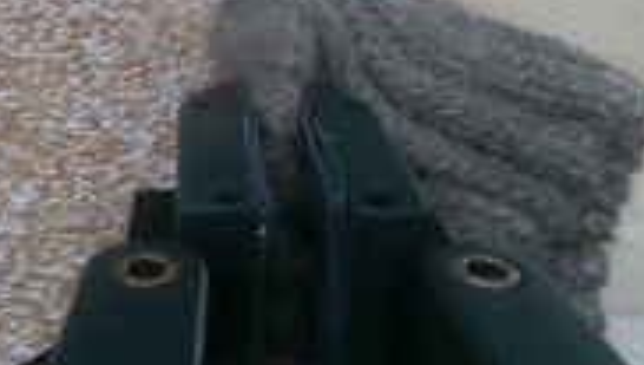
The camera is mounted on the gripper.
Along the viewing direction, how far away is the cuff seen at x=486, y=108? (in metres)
Depth: 0.143 m.
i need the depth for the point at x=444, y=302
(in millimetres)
Maybe 71 mm.
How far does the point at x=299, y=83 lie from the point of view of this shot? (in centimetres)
11.6 cm, roughly.
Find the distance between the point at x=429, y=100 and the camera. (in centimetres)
Looks like 14.1 cm.
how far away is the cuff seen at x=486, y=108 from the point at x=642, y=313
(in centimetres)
Around 9.6 cm.
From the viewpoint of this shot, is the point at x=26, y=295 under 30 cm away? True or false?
True.
